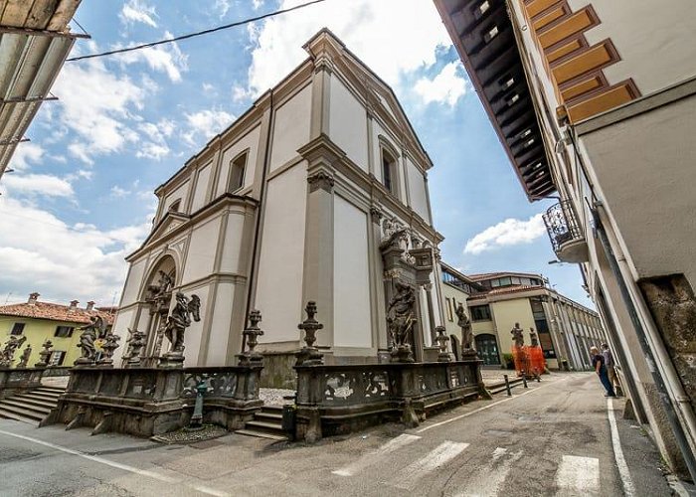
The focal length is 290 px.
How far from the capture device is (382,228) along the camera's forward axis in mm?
13562

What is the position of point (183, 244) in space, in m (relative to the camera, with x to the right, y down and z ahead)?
(-8.09, -0.22, 14.31)

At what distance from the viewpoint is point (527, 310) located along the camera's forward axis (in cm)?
2772

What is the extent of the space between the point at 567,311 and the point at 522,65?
101ft

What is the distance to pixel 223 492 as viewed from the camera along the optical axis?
329 centimetres

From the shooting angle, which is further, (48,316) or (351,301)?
(48,316)

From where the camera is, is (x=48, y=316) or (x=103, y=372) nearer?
(x=103, y=372)

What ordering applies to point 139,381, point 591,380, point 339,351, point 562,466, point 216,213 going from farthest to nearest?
point 591,380
point 216,213
point 339,351
point 139,381
point 562,466

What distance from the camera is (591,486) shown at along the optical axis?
3.00 m

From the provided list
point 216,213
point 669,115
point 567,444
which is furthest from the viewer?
point 216,213

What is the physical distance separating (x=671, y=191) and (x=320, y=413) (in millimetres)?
5638

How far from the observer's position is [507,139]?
937cm

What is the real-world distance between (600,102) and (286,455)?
612 cm

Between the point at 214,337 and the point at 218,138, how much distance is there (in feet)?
41.6

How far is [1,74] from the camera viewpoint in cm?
396

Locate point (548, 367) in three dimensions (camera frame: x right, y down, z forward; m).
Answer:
(17.33, 10.28, 25.17)

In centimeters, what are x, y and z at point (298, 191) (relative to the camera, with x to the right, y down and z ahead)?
(-195, -226, 1150)

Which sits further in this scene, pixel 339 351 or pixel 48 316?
pixel 48 316

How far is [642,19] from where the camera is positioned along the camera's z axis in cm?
303

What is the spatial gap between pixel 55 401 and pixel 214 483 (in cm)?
1128

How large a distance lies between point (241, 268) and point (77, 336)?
2919 centimetres

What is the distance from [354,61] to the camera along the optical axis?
15820mm

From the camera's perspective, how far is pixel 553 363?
25094 millimetres
